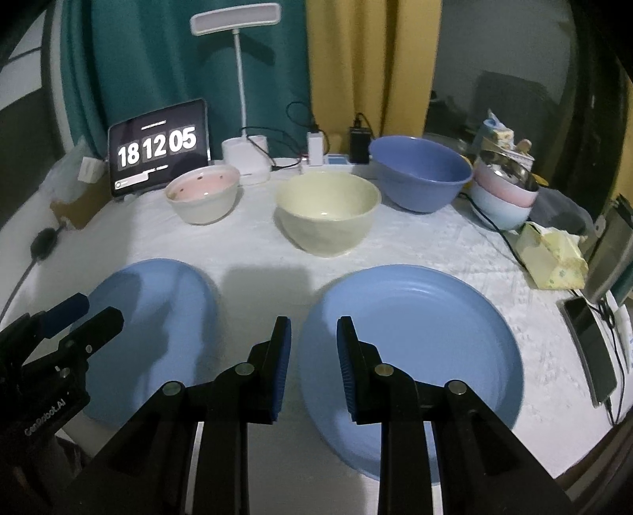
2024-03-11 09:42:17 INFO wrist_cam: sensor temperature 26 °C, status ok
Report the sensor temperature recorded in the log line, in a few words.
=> 26 °C
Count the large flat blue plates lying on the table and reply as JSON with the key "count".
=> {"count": 2}
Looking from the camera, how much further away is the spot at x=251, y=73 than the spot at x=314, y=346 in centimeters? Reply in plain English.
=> Along the optical axis, the spot at x=251, y=73 is offset behind the spot at x=314, y=346 by 20.6 centimetres.
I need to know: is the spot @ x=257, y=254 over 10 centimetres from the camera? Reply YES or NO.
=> YES
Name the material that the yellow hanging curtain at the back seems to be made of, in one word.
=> Fabric
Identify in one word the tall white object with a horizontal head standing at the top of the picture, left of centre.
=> Lamp
